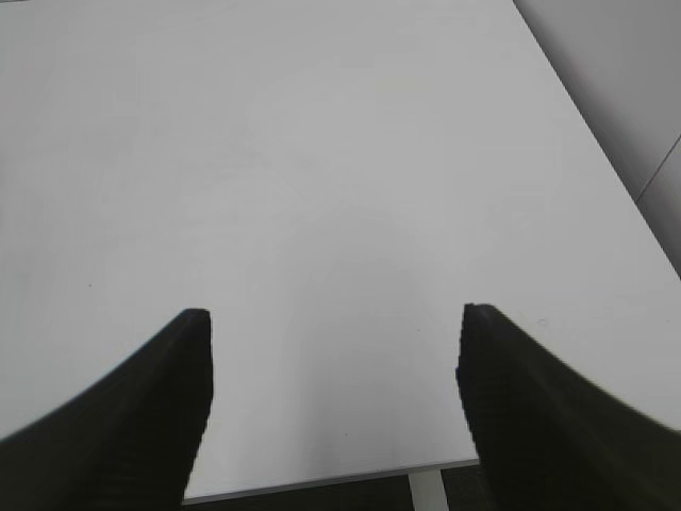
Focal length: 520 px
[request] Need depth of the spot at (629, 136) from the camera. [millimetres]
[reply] Looks like 489 mm.
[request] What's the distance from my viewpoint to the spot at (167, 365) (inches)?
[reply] About 3.6 in from the camera.
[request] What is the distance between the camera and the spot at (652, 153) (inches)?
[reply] It's about 18.2 in away.
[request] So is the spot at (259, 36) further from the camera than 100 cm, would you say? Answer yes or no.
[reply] no
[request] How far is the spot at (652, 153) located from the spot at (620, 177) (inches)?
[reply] Straight line: 1.9 in.
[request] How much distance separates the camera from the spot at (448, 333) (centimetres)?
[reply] Estimated at 37.4 cm.
